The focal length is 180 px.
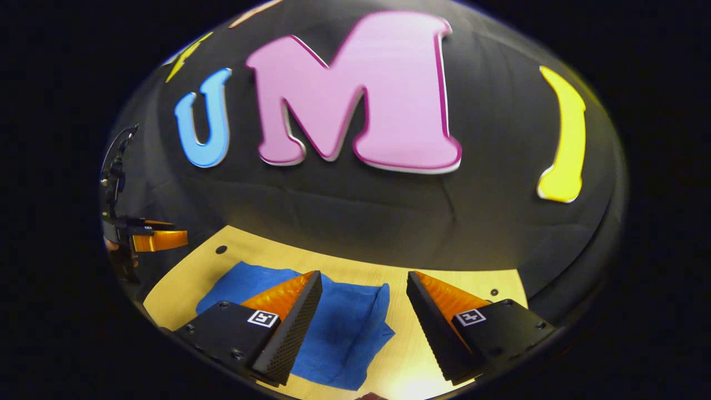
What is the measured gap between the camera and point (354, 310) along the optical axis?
30.1cm

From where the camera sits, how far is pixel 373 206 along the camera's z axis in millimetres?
312

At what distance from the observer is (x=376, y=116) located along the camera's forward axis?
211mm

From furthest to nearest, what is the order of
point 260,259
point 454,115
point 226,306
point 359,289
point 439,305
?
point 260,259, point 359,289, point 454,115, point 439,305, point 226,306

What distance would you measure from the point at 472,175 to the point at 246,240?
2.202ft

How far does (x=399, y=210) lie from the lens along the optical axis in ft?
0.985

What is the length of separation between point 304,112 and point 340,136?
0.074 m

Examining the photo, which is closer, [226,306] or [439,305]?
[226,306]

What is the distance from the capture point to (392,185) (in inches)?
10.80

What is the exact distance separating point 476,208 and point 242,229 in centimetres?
69.6

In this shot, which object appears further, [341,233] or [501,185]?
[341,233]

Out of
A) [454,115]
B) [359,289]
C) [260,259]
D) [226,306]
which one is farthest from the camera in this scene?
[260,259]

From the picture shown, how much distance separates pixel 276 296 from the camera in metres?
0.092

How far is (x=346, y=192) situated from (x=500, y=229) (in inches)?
12.12

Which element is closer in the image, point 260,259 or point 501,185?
point 501,185

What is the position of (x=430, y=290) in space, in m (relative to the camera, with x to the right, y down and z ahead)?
(0.051, 0.068, 0.103)

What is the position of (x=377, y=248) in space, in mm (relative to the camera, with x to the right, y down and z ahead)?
(47, 112, 384)

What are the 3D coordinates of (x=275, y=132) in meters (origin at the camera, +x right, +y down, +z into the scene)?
(-0.142, -0.143, 0.267)

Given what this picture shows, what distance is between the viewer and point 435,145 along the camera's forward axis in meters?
0.211

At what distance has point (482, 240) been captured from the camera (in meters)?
0.285

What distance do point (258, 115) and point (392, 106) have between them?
0.241m

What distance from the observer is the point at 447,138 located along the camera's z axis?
0.200 m

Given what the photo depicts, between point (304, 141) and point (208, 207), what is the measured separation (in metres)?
0.624
